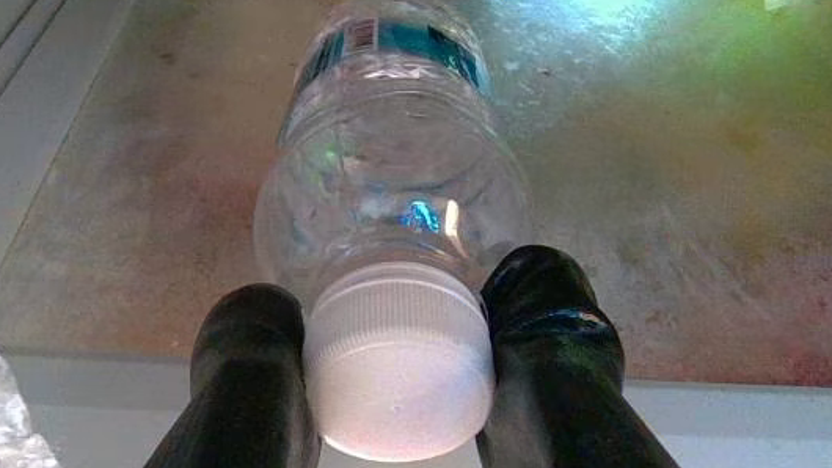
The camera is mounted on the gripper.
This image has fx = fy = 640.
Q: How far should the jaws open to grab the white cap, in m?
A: 0.026 m.
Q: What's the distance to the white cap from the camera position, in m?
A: 0.085 m.
